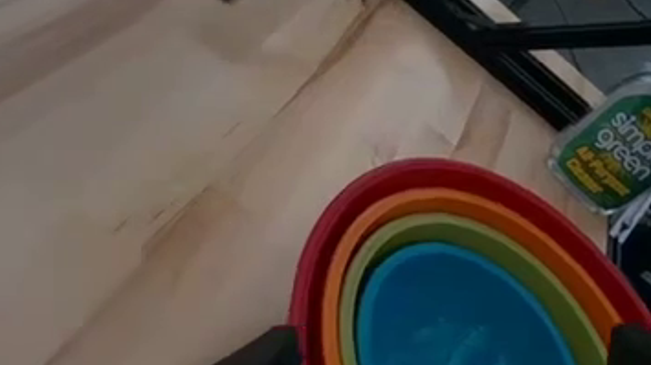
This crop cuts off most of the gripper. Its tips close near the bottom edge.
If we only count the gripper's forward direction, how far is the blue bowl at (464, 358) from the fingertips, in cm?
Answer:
21 centimetres along the approach axis.
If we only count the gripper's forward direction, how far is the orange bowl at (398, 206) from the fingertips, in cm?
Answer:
21 centimetres along the approach axis.
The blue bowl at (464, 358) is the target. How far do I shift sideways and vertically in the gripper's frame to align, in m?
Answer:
Move the gripper 0.02 metres right and 0.13 metres down.
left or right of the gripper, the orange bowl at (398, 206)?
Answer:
Confirmed: left.
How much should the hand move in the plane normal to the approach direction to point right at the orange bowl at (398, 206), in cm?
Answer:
Go 2 centimetres left and 3 centimetres down.
